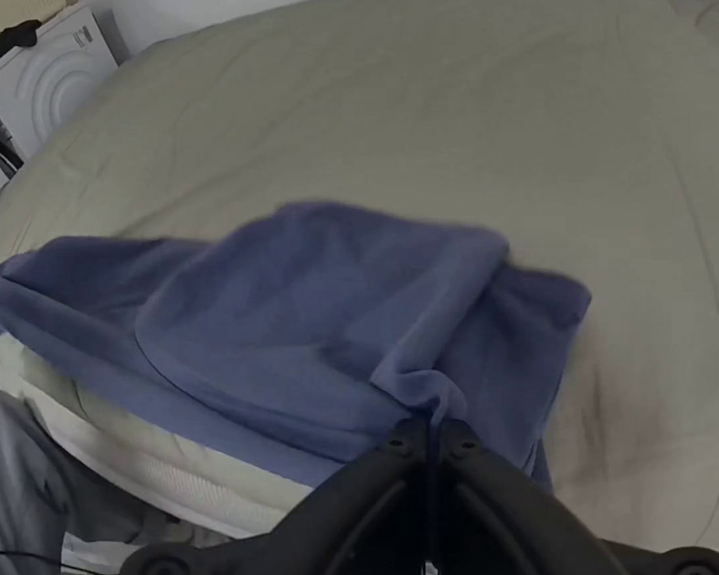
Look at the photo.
measured depth of the spot at (533, 287) = 0.20 meters
measured depth of the spot at (434, 176) = 0.28 meters
measured depth of the spot at (559, 349) = 0.17 meters
measured depth of the spot at (181, 159) = 0.42 meters
measured depth of the spot at (326, 112) = 0.38 meters
measured depth of the spot at (460, 75) = 0.36 meters
spatial distance the spot at (559, 349) to the spot at (181, 159) = 0.44 meters
measured depth of the spot at (250, 192) = 0.34 meters
